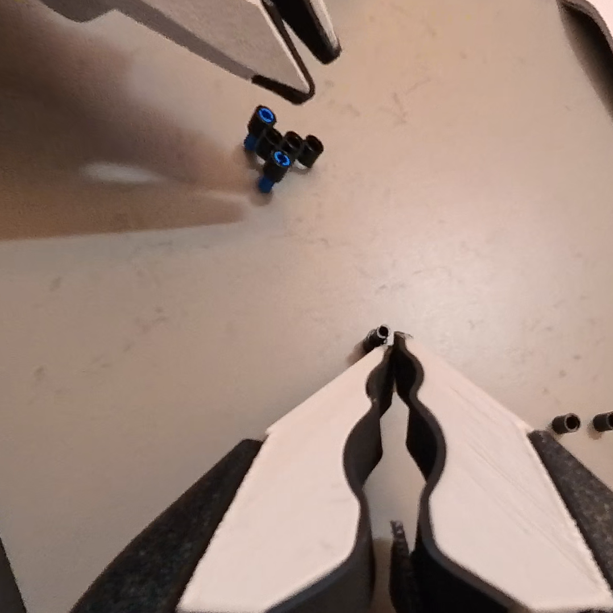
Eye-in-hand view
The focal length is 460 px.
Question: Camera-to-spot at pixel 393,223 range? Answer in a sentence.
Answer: The camera is 18.3 cm from the spot at pixel 393,223.

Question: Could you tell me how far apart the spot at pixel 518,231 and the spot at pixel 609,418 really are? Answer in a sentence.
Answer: It's about 8.6 cm.

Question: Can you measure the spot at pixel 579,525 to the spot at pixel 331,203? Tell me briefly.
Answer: Around 14.4 cm, point to point.

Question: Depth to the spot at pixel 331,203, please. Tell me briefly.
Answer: 18.3 cm.

